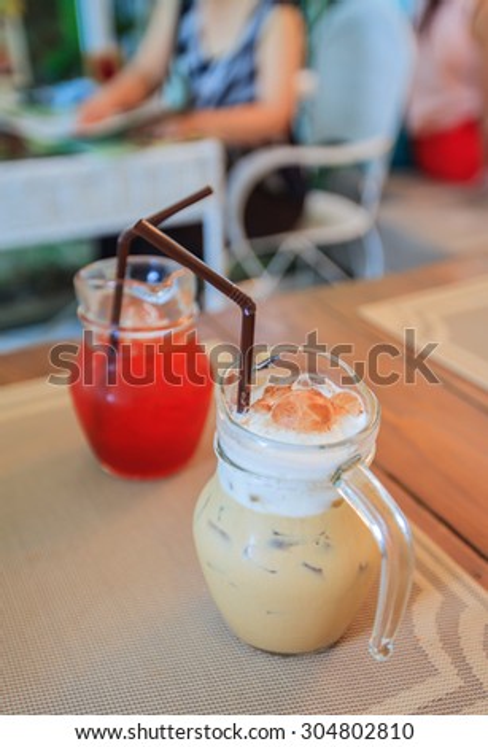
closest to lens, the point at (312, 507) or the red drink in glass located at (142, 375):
The point at (312, 507)
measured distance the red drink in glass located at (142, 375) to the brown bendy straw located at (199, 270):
6 inches
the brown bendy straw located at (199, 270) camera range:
19 inches
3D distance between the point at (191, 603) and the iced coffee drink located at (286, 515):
3 inches
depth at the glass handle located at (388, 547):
18 inches
